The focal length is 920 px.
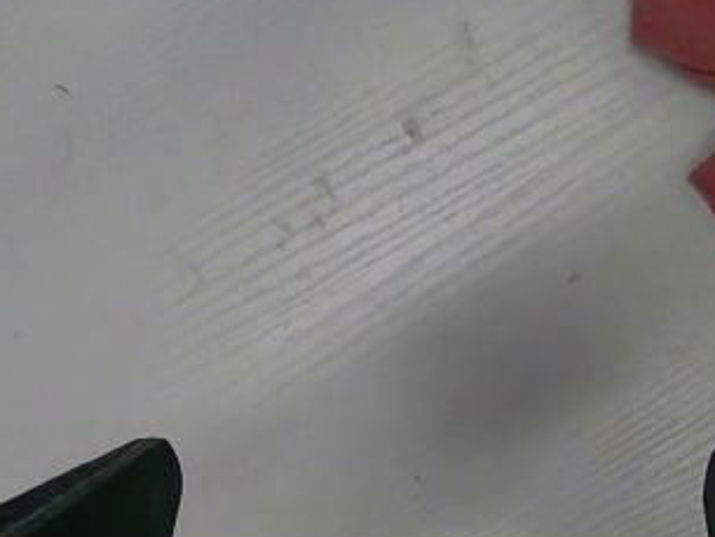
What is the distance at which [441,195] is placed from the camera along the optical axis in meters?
0.265

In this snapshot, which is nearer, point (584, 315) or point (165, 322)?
point (584, 315)

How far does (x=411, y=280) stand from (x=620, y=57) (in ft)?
0.281

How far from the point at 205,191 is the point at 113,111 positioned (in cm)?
3.5

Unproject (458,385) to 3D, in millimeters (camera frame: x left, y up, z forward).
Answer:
(-30, -34, 266)

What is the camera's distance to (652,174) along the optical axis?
254mm

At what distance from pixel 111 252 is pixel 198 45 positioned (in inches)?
2.56

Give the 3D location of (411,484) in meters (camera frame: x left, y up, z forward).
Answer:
(-0.016, -0.064, 0.269)

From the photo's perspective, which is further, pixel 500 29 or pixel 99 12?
pixel 99 12

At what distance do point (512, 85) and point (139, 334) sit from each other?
131mm

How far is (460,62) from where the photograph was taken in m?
0.263

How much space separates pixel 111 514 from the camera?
0.128 meters

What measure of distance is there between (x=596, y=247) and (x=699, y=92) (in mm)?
51

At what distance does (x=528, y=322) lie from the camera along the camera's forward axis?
261 millimetres

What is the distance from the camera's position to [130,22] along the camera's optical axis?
27.9 cm

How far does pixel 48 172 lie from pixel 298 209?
0.075 meters

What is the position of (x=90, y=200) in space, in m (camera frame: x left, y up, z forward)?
(0.077, 0.019, 0.283)

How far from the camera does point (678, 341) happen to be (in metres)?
0.254

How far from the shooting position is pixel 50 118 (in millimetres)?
285

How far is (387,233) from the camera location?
268mm
